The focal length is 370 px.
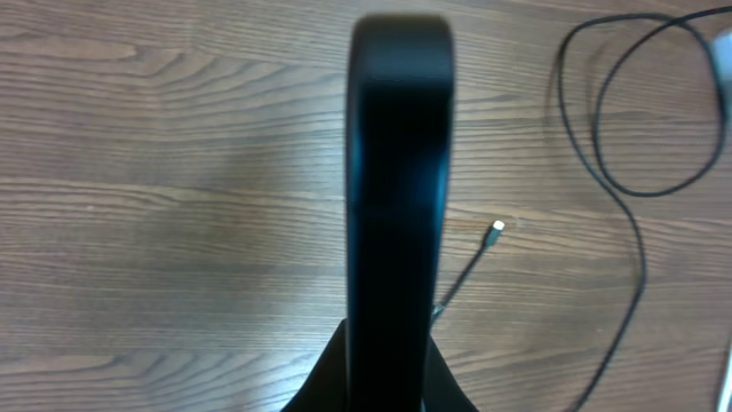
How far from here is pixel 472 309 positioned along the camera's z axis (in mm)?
411

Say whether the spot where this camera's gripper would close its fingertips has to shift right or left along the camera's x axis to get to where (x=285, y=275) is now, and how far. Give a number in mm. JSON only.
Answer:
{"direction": "left", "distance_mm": 80}

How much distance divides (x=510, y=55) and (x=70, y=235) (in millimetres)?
462

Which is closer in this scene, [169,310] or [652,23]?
[169,310]

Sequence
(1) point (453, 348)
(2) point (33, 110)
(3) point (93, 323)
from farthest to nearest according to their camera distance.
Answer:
(1) point (453, 348)
(3) point (93, 323)
(2) point (33, 110)

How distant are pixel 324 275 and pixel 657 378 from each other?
0.449m

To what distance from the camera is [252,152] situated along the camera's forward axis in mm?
353

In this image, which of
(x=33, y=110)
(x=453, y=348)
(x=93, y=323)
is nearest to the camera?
(x=33, y=110)

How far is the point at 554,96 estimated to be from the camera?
1.327ft

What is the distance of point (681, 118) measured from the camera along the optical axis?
1.430ft

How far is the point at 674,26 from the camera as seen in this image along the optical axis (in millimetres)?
422

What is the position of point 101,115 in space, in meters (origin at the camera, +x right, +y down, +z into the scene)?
(-0.236, -0.081, 0.326)

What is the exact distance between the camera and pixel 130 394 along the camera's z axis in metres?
0.355

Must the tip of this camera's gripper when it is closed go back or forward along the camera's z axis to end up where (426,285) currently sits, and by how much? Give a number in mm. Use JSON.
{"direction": "back", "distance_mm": 49}

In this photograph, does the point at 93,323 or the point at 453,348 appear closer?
the point at 93,323

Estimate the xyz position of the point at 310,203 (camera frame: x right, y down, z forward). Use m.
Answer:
(-0.056, -0.003, 0.367)

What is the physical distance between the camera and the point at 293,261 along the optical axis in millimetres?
370

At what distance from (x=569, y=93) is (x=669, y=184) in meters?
0.176

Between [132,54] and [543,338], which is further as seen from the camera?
[543,338]

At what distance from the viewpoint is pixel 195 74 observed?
337mm

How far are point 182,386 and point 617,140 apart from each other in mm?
537

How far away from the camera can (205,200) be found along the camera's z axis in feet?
1.145

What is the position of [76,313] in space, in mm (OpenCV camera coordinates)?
(-268, 98, 339)

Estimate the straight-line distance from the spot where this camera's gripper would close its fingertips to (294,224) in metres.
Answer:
0.281

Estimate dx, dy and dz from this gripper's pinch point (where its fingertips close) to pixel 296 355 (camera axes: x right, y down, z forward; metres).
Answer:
(-0.071, 0.119, 0.285)

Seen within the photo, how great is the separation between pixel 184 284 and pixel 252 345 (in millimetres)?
89

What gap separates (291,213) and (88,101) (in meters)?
0.202
